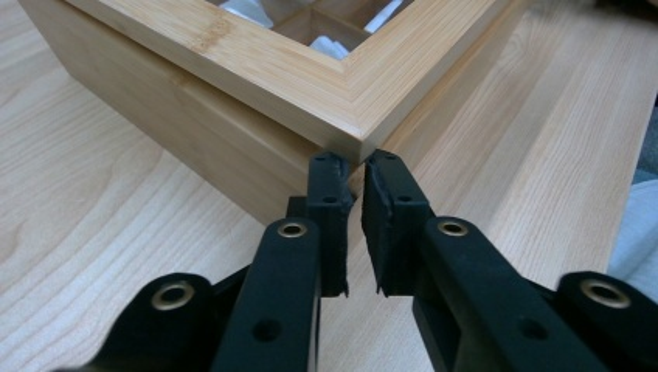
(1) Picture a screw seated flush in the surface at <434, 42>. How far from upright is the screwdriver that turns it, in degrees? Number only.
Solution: 4
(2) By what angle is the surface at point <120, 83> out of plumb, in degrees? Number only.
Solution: 0
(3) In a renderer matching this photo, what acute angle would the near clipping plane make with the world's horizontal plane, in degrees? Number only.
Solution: 34
